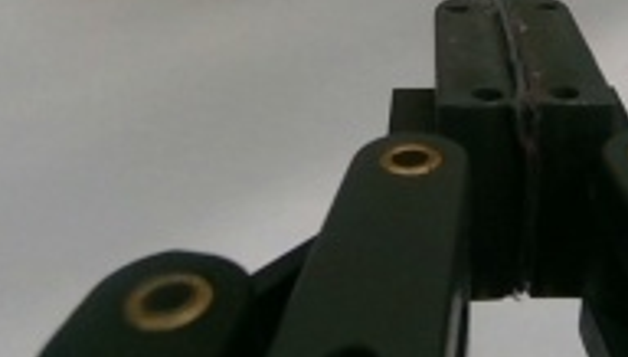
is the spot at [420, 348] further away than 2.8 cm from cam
yes
